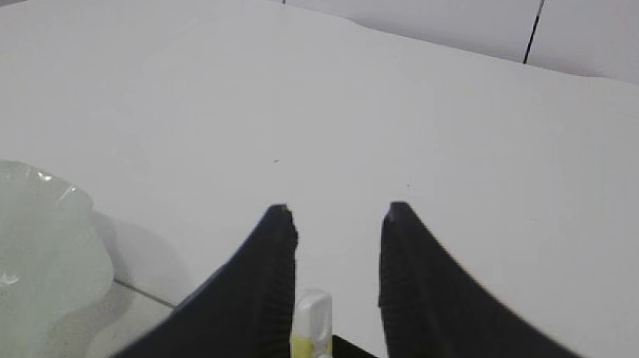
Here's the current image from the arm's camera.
| sideways and up-down TCP shift to the yellow-white knife at [314, 331] | 1 centimetre to the left / 6 centimetres down. |
| the yellow-white knife at [314, 331] axial distance ahead of gripper | 3 centimetres. |
